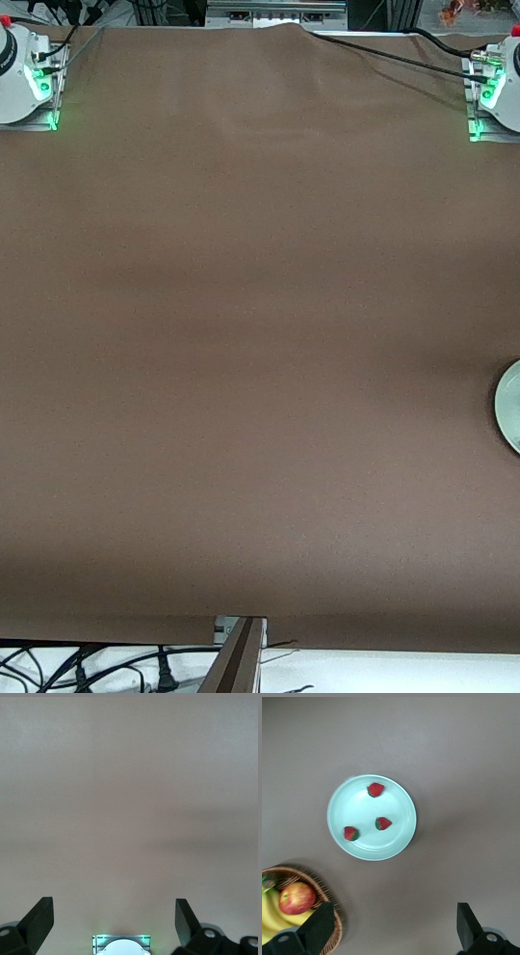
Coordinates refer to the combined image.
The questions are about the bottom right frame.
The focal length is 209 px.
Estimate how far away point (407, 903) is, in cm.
55.1
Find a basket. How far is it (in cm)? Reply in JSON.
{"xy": [292, 873], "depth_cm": 50.0}
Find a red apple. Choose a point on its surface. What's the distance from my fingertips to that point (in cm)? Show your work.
Where the fingertips would meet: pixel (396, 907), depth ≈ 16.4 cm
Red apple: pixel (297, 897), depth ≈ 46.8 cm
Ahead = object depth - fingertip depth = 46.8 - 16.4 = 30.4 cm
Right of the fingertips ≈ -24.4 cm
Down from the fingertips ≈ 9.5 cm
Total distance = √(ahead² + right² + down²) = √(30.4² + (-24.4)² + 9.5²) = 40.1 cm
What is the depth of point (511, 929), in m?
0.572
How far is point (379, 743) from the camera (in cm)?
45.4
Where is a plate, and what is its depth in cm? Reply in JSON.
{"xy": [356, 804], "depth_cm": 48.1}
